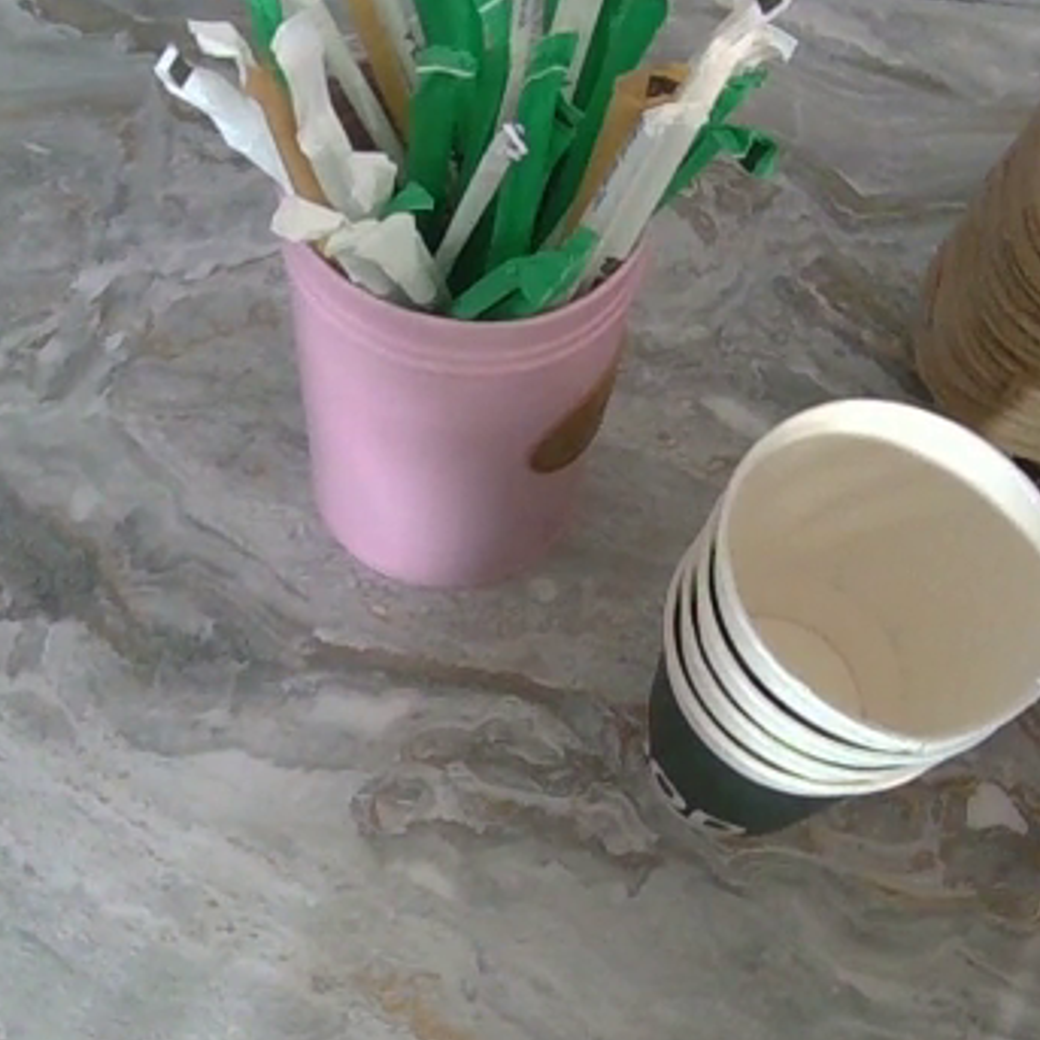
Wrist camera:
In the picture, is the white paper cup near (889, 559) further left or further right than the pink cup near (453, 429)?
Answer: Right
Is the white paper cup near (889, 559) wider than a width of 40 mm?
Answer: Yes
